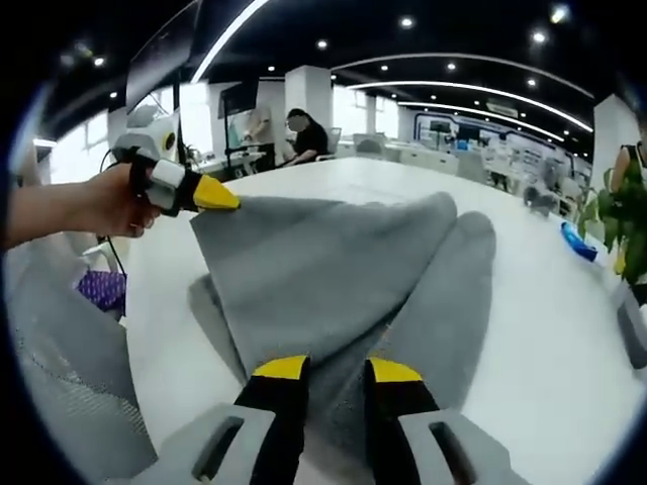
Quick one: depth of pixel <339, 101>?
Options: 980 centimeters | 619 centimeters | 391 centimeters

391 centimeters

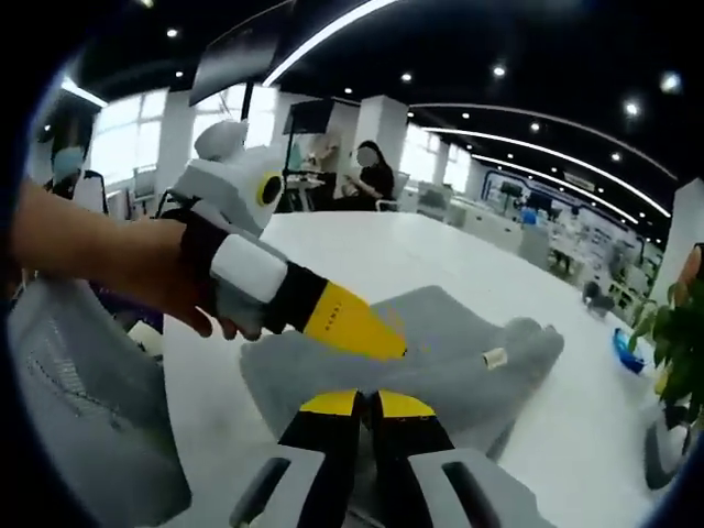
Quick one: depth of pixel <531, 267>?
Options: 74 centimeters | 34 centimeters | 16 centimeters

74 centimeters

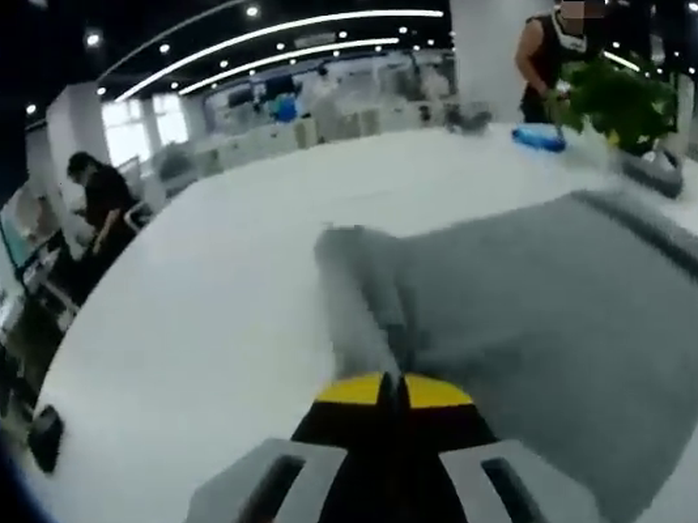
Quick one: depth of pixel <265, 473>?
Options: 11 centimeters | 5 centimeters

5 centimeters

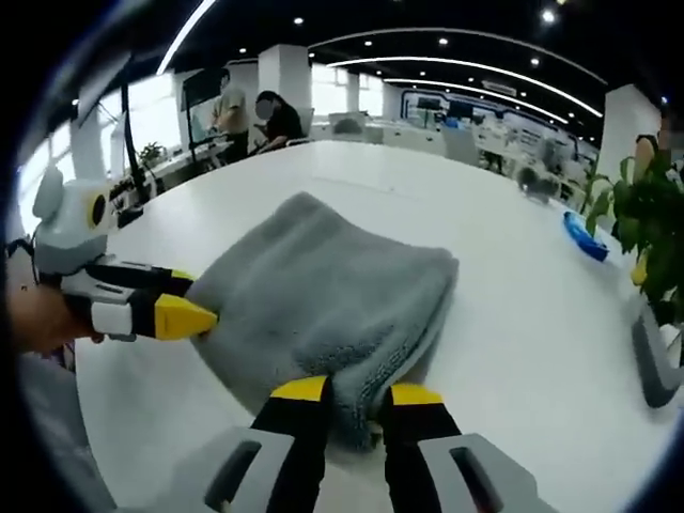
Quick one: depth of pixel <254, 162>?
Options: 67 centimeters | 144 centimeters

67 centimeters

